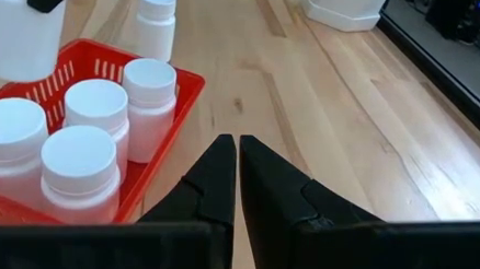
the cap seen at x=79, y=164 aperture needed: 3.4 centimetres
shallower of the white bottle seen at x=21, y=31 and the basket seen at x=89, y=60: The white bottle
